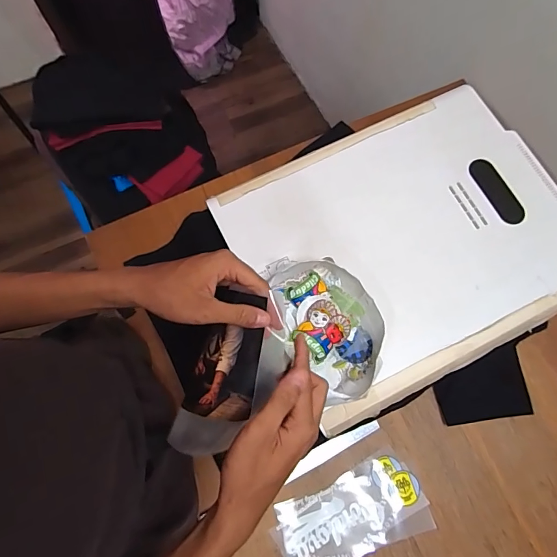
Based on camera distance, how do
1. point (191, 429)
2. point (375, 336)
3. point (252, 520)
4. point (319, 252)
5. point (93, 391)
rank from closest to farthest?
point (252, 520) < point (93, 391) < point (191, 429) < point (375, 336) < point (319, 252)

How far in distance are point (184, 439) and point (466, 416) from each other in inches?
20.58

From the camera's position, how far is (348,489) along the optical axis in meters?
0.669

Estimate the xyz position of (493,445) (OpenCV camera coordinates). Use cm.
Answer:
(37.6, 29.2, 68.4)

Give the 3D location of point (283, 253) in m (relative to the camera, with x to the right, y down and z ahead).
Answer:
(0.008, -0.038, 0.608)

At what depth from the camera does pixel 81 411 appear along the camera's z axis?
1.163 feet

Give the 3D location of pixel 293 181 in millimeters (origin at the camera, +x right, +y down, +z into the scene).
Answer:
(25, -157, 647)

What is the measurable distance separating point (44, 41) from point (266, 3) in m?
0.995

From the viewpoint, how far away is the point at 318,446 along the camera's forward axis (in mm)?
682

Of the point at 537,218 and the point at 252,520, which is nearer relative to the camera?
the point at 252,520

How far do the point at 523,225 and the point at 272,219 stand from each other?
394 mm

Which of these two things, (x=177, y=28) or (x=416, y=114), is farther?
(x=177, y=28)

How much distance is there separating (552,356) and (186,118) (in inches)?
39.03

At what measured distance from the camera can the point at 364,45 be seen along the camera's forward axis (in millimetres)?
1691

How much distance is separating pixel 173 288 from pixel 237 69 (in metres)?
1.852

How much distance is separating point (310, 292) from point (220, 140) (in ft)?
4.743

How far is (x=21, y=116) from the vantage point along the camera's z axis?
69.95 inches

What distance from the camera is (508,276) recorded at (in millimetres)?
597

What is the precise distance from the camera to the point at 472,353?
57.4cm

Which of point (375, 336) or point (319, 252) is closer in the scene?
point (375, 336)

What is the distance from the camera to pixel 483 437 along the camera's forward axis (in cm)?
68.7

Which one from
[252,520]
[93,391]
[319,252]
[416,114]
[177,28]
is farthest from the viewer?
[177,28]

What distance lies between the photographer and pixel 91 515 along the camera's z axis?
0.334 meters
